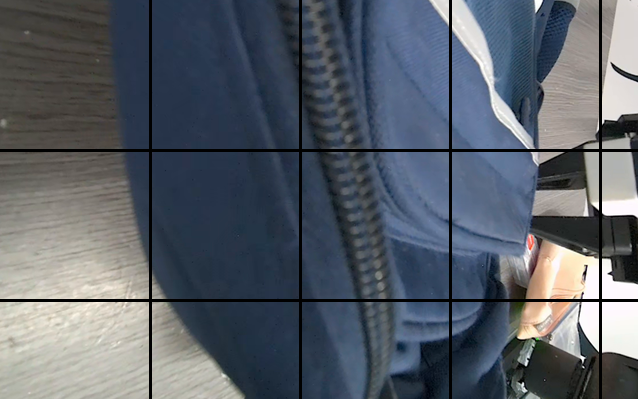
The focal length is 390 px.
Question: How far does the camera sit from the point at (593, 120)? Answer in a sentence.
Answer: The image puts the point at (593, 120) at a depth of 24.3 in.

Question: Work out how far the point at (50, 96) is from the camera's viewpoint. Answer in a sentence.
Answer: Looking through the camera, the point at (50, 96) is about 5.1 in away.

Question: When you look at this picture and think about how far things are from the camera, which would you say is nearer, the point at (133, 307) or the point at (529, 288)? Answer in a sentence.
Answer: Of the point at (133, 307) and the point at (529, 288), the lower depth value goes to the point at (133, 307).

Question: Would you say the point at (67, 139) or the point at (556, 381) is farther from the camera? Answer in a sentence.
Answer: In terms of distance to the camera, between the point at (67, 139) and the point at (556, 381) the larger belongs to the point at (556, 381).

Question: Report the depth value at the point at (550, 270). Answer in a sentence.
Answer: From the look of it, the point at (550, 270) is 17.7 in from the camera.

